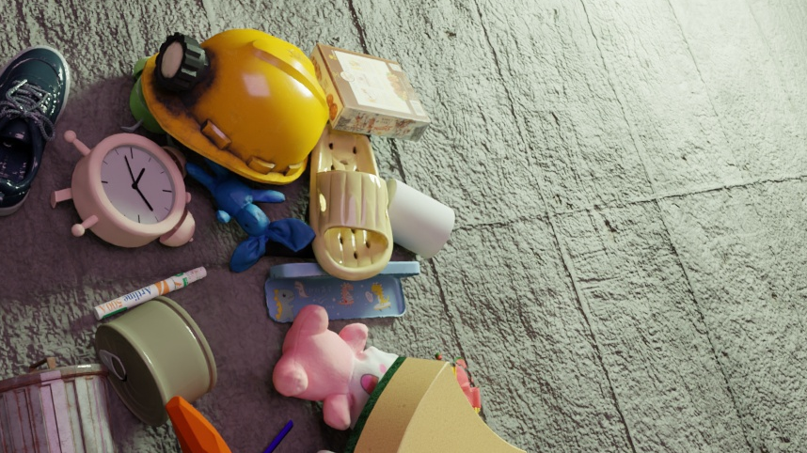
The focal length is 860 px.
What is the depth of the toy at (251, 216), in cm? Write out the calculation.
Edges: (189, 160), (239, 272)
True size parallel to the image plane ≈ 15.4 cm
Apparent size = √((239 − 189)² + (272 − 160)²) = 123 px
Depth = focal length × true size / apparent size = 860 × 15.4 / 123 = 107.7 cm
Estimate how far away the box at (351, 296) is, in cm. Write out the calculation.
Edges: (265, 282), (417, 275)
True size parallel to the image plane ≈ 20.0 cm
Apparent size = √((417 − 265)² + (282 − 275)²) = 152 px
Depth = focal length × true size / apparent size = 860 × 20.0 / 152 = 113.2 cm
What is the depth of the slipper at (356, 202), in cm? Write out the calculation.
Edges: (328, 124), (344, 279)
True size parallel to the image plane ≈ 20.3 cm
Apparent size = √((344 − 328)² + (279 − 124)²) = 156 px
Depth = focal length × true size / apparent size = 860 × 20.3 / 156 = 111.9 cm
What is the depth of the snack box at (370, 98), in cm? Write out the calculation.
Edges: (315, 46), (421, 136)
True size parallel to the image plane ≈ 19.8 cm
Apparent size = √((421 − 315)² + (136 − 46)²) = 139 px
Depth = focal length × true size / apparent size = 860 × 19.8 / 139 = 122.5 cm
